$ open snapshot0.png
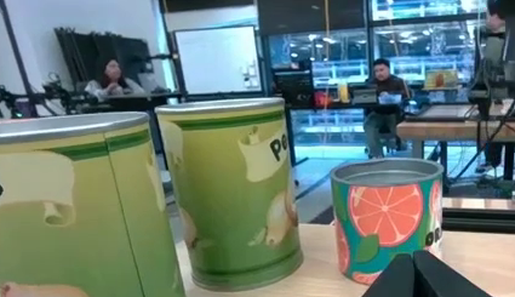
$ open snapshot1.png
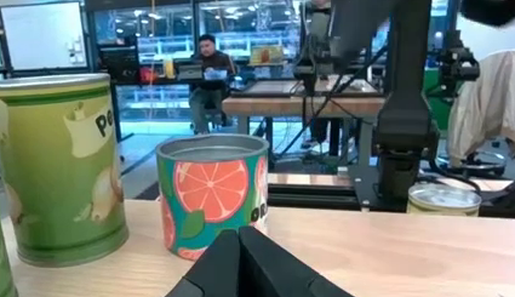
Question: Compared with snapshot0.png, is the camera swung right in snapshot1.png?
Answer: Yes

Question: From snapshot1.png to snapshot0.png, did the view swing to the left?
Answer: Yes

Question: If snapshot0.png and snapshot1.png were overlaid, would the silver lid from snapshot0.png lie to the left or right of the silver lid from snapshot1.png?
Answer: Right

